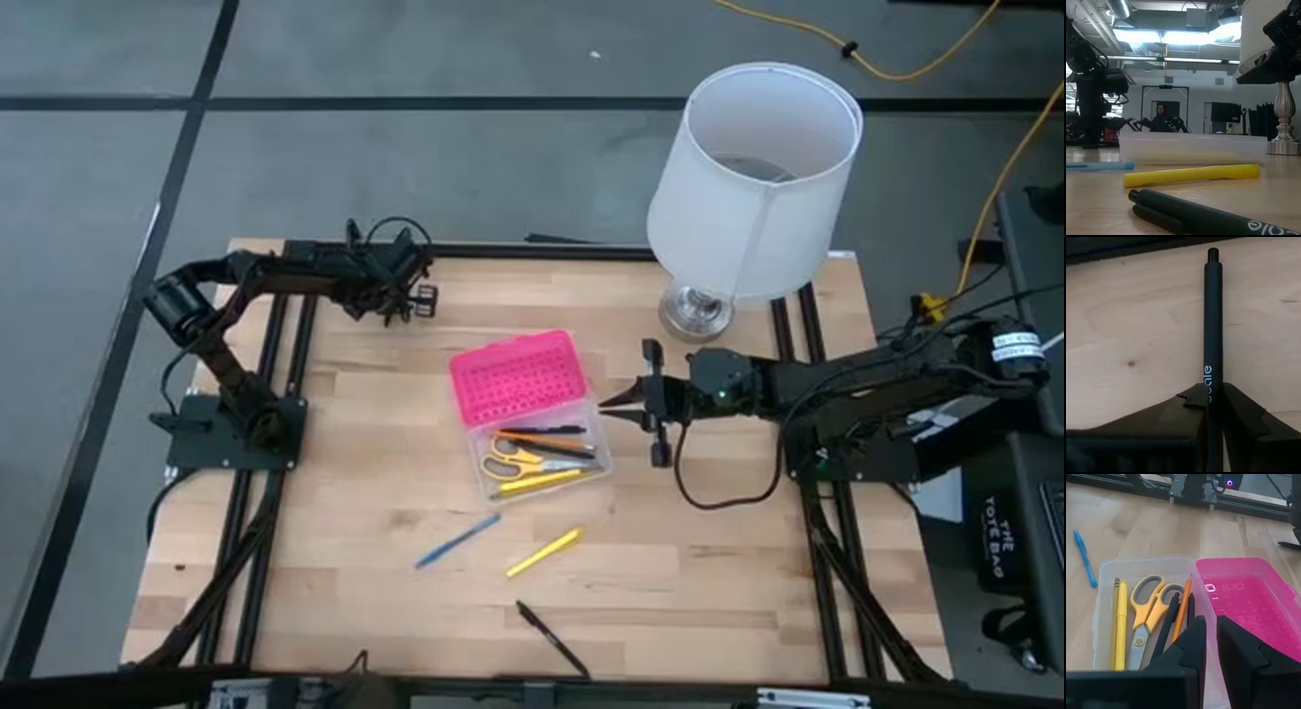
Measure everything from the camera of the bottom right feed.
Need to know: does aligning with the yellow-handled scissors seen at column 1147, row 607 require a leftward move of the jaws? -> Yes
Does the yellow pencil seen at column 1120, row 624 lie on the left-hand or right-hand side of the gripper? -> It's left for the yellow pencil seen at column 1120, row 624.
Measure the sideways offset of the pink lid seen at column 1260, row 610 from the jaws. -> It comes to 8.9 cm right.
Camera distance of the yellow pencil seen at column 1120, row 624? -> About 24.8 cm.
